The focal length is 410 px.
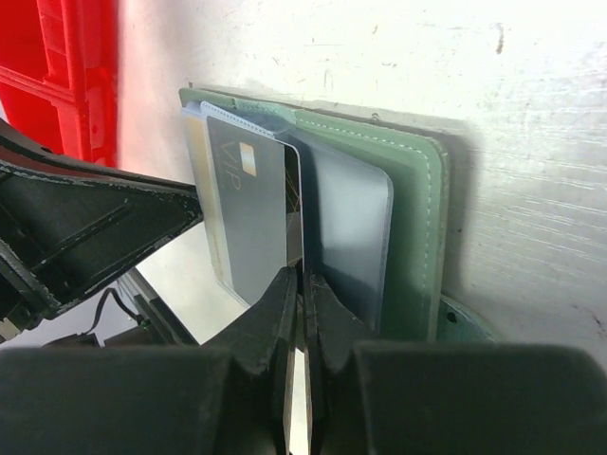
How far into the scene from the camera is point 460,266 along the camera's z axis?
102 mm

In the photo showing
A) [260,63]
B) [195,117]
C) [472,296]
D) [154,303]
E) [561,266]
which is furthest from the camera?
[154,303]

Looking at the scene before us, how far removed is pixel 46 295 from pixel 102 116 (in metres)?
0.230

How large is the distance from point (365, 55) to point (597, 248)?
70 mm

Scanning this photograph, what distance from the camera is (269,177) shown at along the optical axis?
0.146 m

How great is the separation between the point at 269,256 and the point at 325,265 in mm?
33

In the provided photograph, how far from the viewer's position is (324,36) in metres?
0.118

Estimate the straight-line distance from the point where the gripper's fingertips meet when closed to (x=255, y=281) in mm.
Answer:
41

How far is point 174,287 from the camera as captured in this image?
0.398 metres

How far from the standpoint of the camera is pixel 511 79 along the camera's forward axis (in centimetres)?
7.8

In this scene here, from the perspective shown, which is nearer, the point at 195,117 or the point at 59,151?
the point at 195,117

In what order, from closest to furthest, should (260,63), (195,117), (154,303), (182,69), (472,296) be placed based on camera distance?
(472,296)
(260,63)
(195,117)
(182,69)
(154,303)

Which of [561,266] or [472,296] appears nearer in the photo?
[561,266]

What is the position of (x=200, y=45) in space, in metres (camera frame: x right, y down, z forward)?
(-0.047, -0.083, 0.186)

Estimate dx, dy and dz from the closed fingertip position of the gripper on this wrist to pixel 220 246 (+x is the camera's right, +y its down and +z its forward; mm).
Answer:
(-40, -8, 56)

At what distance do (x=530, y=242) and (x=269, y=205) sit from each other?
0.091 m

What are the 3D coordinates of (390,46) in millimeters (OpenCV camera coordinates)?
(21, -44, 99)

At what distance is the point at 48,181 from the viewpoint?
0.175 metres

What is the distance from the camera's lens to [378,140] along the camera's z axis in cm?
10.8

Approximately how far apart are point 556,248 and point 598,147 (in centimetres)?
2.1

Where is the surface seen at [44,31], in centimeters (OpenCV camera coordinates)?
(-17.2, -13.0, 27.2)

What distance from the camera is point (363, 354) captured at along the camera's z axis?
33 mm

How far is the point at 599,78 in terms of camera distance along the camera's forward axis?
2.60 inches

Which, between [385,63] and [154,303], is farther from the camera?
[154,303]

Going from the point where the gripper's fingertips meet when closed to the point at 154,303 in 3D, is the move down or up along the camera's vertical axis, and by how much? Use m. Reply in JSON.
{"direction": "down", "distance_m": 0.083}

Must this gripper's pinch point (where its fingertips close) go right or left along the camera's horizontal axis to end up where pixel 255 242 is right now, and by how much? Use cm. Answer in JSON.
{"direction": "left", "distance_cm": 1.9}

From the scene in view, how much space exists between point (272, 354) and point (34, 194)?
15.8 cm
